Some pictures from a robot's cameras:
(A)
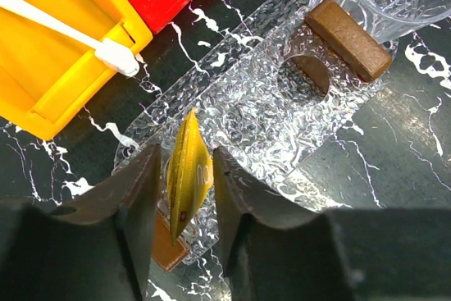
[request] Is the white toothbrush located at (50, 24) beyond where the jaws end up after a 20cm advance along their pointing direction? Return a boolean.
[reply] false
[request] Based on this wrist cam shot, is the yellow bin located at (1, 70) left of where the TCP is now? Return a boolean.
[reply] true
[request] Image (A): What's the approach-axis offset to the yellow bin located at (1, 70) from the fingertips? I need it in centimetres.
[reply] about 12.3cm
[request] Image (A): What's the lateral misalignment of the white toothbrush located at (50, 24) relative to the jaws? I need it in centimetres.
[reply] left 11.0cm
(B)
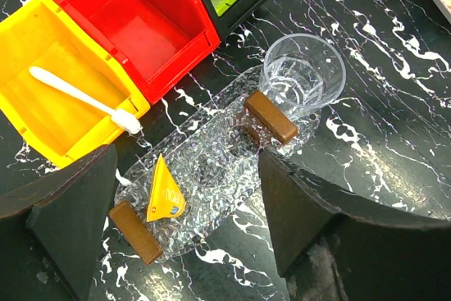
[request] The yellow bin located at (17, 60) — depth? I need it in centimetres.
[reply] about 41.2cm
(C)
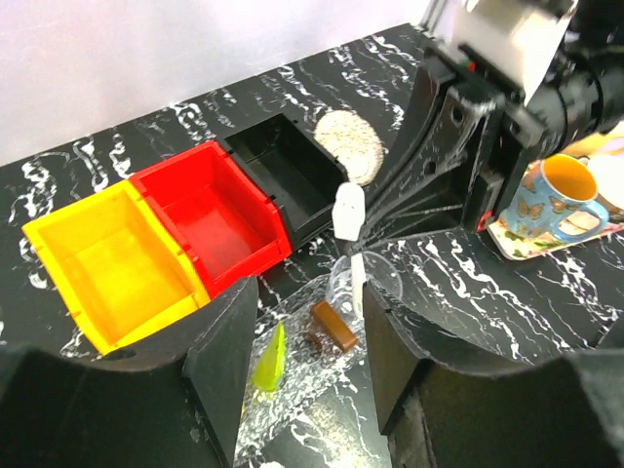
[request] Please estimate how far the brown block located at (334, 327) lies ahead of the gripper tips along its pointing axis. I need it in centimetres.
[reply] about 10.7cm
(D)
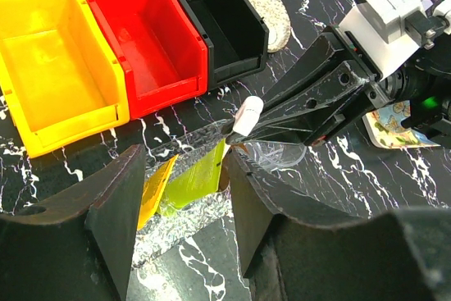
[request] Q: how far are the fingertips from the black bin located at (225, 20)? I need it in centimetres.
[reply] about 43.0cm
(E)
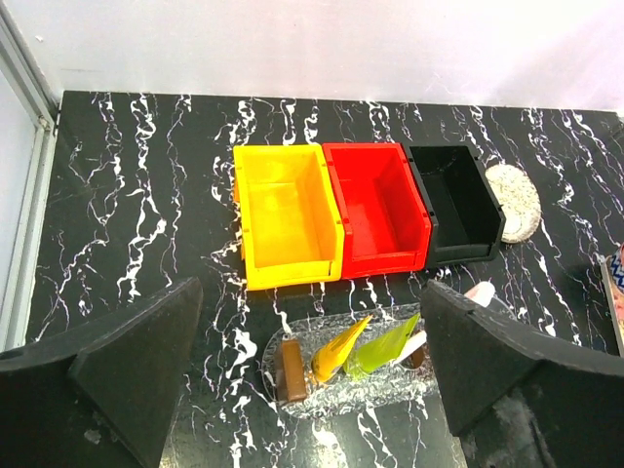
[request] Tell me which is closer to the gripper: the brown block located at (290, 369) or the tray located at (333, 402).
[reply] the brown block
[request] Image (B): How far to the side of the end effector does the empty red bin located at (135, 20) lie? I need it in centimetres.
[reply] left 7.6cm
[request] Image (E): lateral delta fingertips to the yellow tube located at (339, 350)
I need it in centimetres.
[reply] right 2.4cm
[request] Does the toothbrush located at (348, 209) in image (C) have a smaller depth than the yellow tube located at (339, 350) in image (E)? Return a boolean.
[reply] true
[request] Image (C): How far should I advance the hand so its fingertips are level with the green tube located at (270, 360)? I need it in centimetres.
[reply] about 4.6cm
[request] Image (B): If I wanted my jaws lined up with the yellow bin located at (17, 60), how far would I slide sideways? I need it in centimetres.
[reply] left 22.3cm
